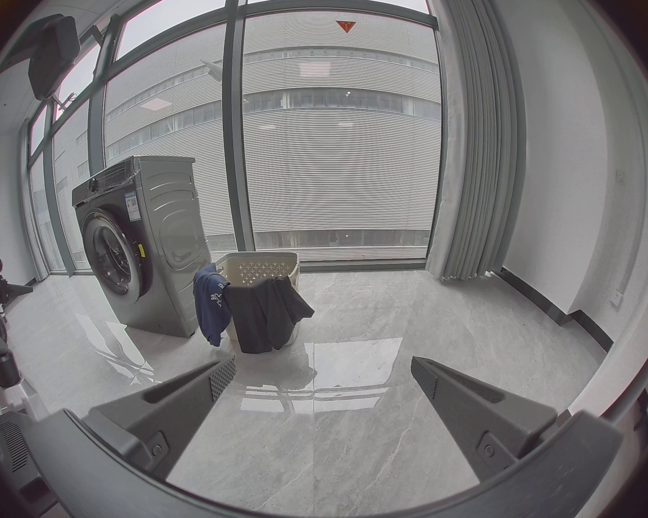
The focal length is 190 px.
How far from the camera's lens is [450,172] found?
102.4cm

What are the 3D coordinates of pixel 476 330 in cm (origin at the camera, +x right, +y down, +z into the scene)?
(81.2, 37.2, 79.9)

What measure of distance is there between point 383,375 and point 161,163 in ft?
4.052

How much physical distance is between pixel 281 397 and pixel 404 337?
1.947ft

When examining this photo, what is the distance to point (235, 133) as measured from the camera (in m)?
0.985

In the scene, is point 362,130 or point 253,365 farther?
point 362,130

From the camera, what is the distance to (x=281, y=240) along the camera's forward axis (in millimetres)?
1417

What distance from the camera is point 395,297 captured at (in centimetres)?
112.2

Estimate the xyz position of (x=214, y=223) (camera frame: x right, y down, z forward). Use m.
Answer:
(-0.829, -0.273, 1.304)

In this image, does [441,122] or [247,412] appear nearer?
[247,412]

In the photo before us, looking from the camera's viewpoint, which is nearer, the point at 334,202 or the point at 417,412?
the point at 417,412

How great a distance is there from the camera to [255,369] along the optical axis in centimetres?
66.0

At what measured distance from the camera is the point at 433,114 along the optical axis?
42.19 inches

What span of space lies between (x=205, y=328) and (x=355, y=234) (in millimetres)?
1157

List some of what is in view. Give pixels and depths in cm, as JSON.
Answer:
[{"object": "basket", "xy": [257, 266], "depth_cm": 88.1}]

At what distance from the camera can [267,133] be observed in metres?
1.102

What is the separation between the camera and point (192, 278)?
82.3cm

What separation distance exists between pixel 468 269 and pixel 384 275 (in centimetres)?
63.9
